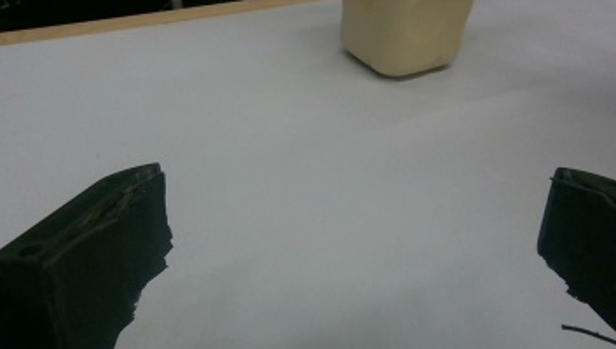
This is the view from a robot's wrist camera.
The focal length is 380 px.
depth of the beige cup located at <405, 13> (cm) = 25.7
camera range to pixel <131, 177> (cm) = 8.4
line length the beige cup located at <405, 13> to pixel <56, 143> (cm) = 24.3
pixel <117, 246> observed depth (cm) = 7.2
